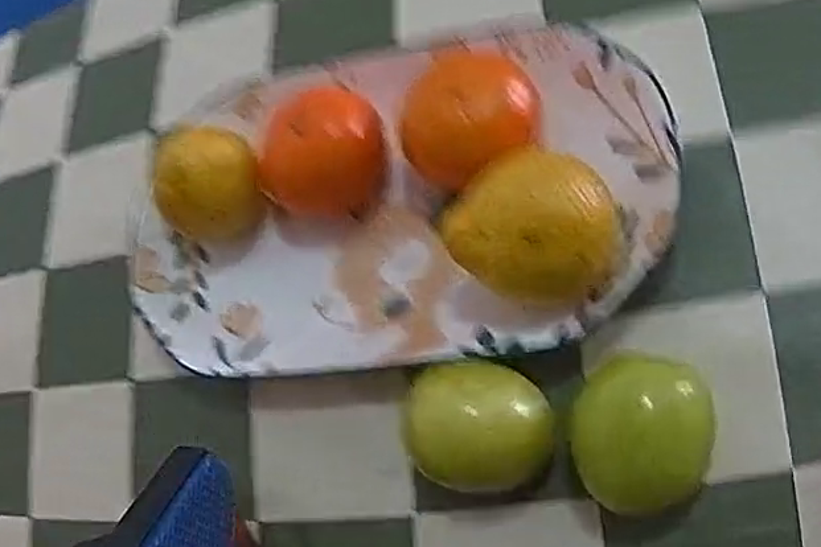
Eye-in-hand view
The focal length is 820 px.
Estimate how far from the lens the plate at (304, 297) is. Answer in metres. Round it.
Around 0.37 metres.

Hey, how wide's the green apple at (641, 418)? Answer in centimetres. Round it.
I'd estimate 5 centimetres.

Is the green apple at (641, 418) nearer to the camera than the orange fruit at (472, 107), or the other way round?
The green apple sits closer.

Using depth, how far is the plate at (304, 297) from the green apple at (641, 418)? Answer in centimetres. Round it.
~18 centimetres

